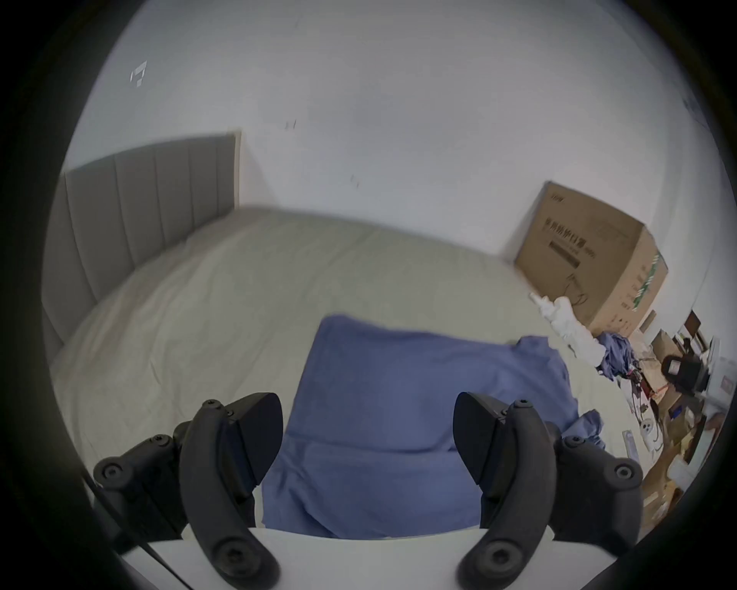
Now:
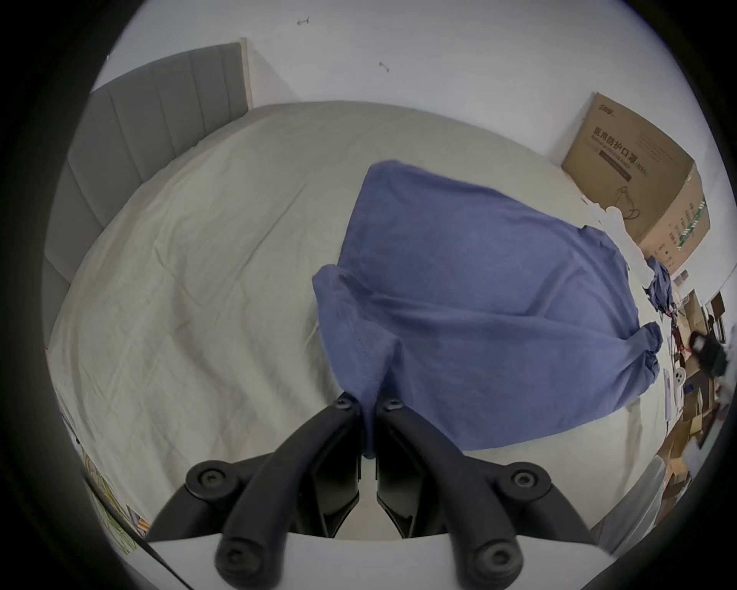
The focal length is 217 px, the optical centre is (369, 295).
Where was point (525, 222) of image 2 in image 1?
[454, 357]
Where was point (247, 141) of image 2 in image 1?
[227, 261]
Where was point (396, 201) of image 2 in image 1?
[339, 357]
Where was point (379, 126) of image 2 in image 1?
[340, 257]
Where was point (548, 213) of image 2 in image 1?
[484, 337]
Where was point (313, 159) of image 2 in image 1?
[279, 303]
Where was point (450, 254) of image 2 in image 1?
[375, 405]
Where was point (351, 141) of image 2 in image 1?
[313, 281]
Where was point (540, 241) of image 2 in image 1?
[466, 374]
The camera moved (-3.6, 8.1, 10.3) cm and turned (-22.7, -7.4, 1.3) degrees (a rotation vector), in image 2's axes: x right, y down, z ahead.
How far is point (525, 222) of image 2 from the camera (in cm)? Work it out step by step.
Same point in image 1: (454, 357)
Lens distortion: too large to triangulate
Depth by eye ≈ 28.7 cm
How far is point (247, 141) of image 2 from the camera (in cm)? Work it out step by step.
Same point in image 1: (227, 261)
Lens distortion: too large to triangulate
Depth by eye ≈ 37.5 cm
